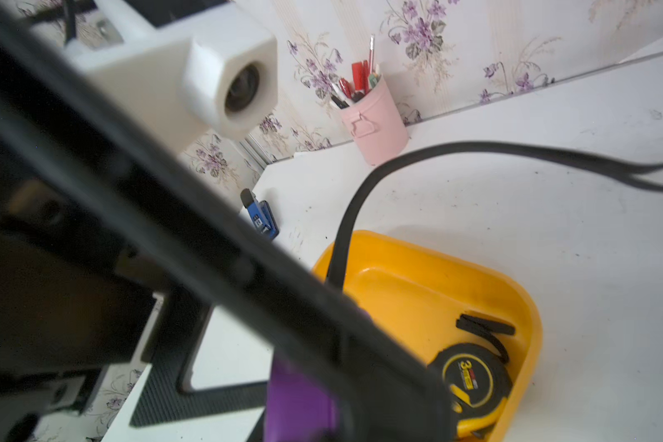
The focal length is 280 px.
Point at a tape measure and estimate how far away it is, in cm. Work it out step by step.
Location: (470, 367)
Edges: (468, 435), (472, 317)
Apparent size = √((472 − 468)² + (435 − 317)²) = 118 px
Real size ≈ 9.9 cm
Distance = focal length × real size / apparent size = 280 × 9.9 / 118 = 23.5 cm
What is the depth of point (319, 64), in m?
0.56
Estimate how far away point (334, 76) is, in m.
0.56
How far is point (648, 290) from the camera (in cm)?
22.6
